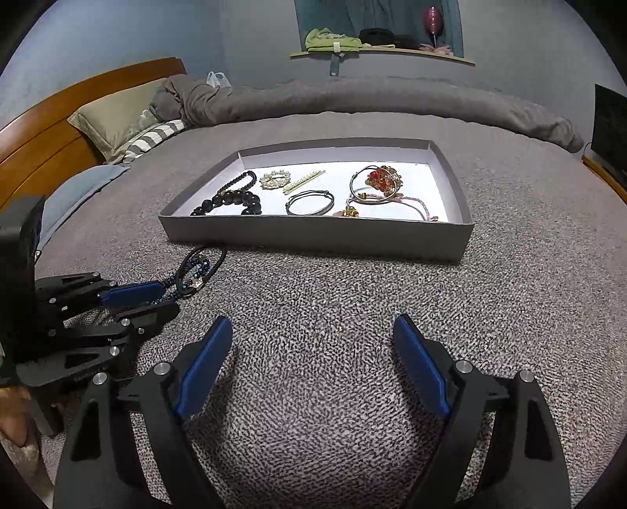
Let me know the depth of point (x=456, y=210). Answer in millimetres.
174 mm

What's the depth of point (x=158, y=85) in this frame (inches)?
33.1 in

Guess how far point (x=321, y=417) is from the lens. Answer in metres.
0.097 m

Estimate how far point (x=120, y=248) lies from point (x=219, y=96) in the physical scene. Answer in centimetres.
83.1 cm

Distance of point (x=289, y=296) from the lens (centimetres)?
16.0 cm

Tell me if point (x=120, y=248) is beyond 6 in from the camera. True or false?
true

